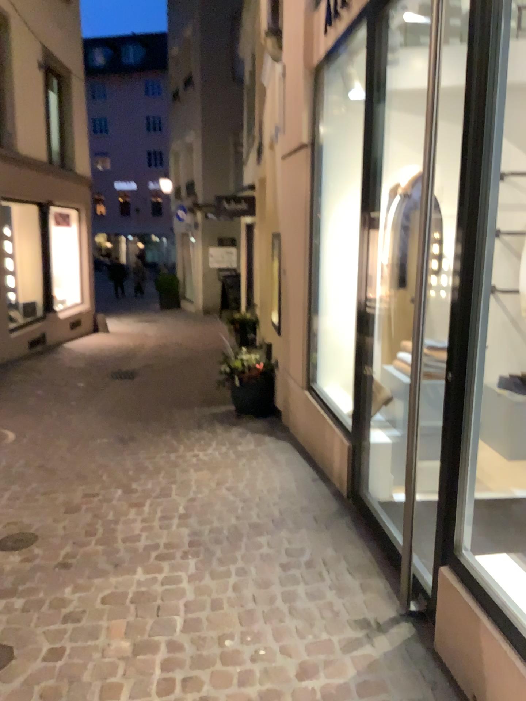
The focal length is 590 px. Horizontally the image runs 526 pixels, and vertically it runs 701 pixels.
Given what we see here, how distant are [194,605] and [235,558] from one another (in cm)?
38

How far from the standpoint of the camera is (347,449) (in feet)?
10.4

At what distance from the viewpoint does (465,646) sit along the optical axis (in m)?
1.82

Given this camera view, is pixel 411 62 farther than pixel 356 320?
Yes

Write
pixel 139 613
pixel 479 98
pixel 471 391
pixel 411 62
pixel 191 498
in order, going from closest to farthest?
pixel 479 98 < pixel 471 391 < pixel 139 613 < pixel 191 498 < pixel 411 62

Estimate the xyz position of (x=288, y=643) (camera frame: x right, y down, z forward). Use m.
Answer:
(0.09, 1.06, 2.07)

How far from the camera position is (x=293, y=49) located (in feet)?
12.5

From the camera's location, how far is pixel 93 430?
189 inches

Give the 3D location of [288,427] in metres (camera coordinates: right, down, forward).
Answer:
(0.20, 0.65, 4.51)

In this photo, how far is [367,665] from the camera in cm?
194

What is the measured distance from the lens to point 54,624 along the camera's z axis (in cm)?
226

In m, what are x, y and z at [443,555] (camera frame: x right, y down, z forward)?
(0.64, 0.75, 2.05)

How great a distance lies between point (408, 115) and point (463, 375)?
2602 millimetres

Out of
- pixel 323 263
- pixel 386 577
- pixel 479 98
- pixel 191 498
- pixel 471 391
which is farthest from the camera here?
pixel 323 263

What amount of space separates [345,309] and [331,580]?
6.95 feet

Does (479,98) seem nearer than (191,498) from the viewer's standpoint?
Yes

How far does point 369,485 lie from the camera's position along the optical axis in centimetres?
328

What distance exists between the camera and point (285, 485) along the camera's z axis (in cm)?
357

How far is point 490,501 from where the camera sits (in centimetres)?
335

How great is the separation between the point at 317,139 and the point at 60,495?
116 inches

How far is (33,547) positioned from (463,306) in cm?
232

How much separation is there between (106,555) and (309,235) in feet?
8.49

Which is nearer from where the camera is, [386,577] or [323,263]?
[386,577]
